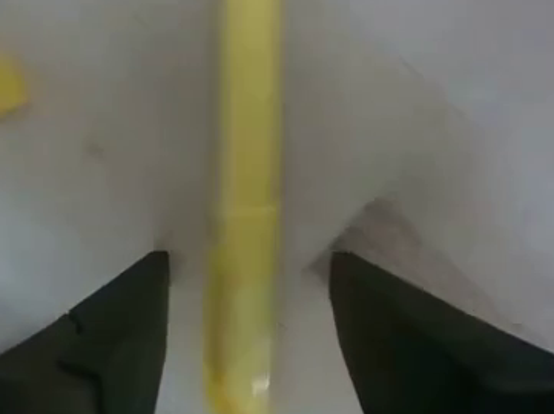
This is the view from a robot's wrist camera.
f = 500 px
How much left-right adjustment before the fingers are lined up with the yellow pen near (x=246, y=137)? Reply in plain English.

Approximately 0.2 centimeters left.

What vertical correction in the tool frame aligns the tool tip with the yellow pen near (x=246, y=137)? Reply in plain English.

3.0 centimeters up in the tool frame.

